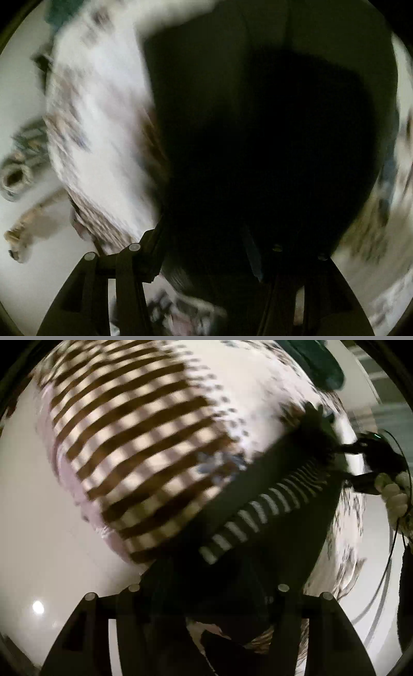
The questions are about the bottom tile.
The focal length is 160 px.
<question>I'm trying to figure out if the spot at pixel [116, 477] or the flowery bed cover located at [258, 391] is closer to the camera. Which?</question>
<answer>spot at pixel [116, 477]</answer>
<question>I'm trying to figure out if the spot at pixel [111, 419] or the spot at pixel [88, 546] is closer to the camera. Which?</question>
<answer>spot at pixel [111, 419]</answer>
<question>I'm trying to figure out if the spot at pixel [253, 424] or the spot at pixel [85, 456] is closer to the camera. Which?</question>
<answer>spot at pixel [85, 456]</answer>
